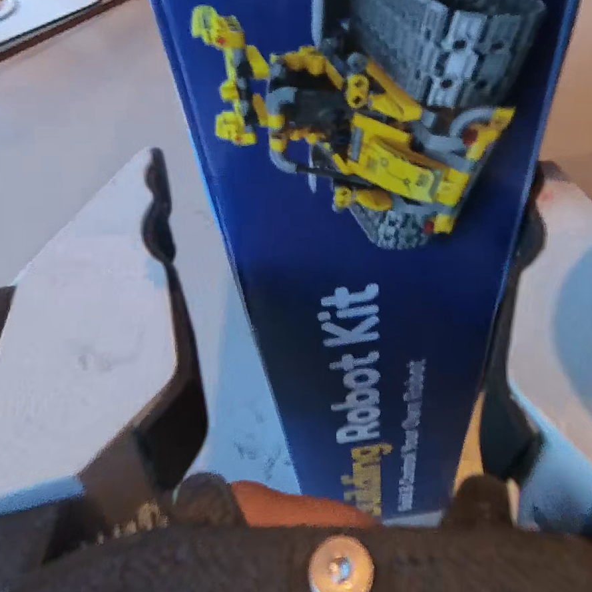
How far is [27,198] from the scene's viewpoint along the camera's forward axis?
14.51 inches

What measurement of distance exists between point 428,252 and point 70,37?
0.53 m

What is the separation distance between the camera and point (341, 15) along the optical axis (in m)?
0.07

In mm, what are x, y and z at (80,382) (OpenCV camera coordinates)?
(-28, 10, 78)

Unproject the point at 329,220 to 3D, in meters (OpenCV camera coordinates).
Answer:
(0.007, -0.015, 0.096)

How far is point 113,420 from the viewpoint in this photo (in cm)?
7.3

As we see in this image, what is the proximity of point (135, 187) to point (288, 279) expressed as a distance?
0.04m

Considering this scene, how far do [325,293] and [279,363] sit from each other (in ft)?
0.09

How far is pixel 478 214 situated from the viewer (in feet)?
0.32

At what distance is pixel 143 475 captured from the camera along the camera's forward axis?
7.5 centimetres

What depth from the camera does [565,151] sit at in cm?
34.4

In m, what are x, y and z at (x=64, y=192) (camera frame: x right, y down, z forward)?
(-0.153, -0.074, 0.367)

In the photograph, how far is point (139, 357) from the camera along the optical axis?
8.0 centimetres

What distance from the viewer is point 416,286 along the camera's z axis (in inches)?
4.42

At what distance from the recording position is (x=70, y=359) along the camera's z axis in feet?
0.27
